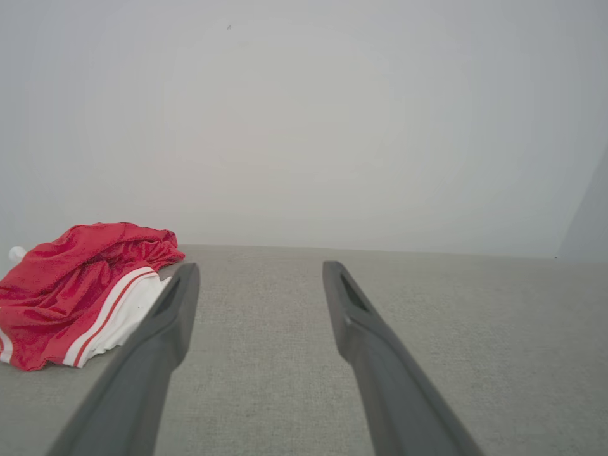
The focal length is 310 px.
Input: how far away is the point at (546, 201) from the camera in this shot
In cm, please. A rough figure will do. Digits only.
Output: 72
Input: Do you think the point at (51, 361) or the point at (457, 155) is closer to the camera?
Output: point at (51, 361)
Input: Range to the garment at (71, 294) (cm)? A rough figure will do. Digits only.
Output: 29
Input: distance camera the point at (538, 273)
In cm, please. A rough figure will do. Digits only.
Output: 46
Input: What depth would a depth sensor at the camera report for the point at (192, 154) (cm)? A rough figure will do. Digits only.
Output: 57
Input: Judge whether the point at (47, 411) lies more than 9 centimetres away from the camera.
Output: yes
